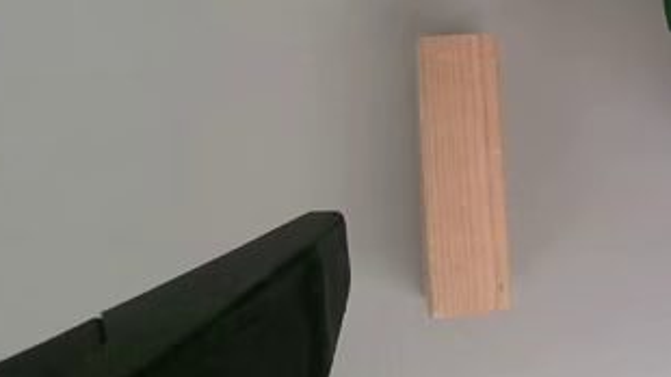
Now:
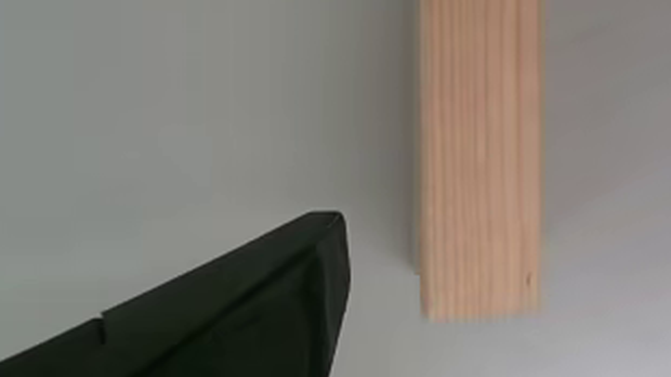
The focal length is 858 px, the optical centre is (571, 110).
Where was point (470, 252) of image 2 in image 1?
[460, 270]
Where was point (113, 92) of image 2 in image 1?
[210, 179]
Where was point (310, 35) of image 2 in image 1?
[345, 133]
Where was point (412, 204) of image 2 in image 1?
[420, 250]
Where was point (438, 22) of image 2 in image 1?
[431, 116]
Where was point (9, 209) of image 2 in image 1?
[139, 265]
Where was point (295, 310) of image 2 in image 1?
on the gripper
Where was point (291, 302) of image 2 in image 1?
on the gripper
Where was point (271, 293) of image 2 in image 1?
on the gripper
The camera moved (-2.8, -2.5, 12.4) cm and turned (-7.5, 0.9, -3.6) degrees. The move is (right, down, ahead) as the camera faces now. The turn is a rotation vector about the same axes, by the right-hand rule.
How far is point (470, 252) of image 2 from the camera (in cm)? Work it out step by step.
Match in image 1: (460, 270)
Lens distortion: small
Corrected for the turn = (460, 270) rotated by (7.5, -0.9, 3.6) degrees = (442, 149)
Disparity in y = 149 − 252 = -103 px
Pixels from centre = 149 − 110 = 39 px
Depth = (focal length × move down − pixels from centre × move ahead) / disparity = (858 × (-2.5) − 39 × 12.4) / (-103) = (-2145 − 483.6) / (-103) = -2628.6 / (-103) = 25.5 cm
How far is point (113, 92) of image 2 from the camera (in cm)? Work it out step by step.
Match in image 1: (210, 179)
Lens distortion: small
Corrected for the turn = (210, 179) rotated by (7.5, -0.9, 3.6) degrees = (194, 43)
Disparity in x = 194 − 113 = 81 px
Pixels from centre = 194 − 571 = -377 px
Depth = (focal length × move right − pixels from centre × move ahead) / disparity = (858 × (-2.8) − (-377) × 12.4) / 81 = (-2402.4 − (-4674.8)) / 81 = 2272.4 / 81 = 28.1 cm
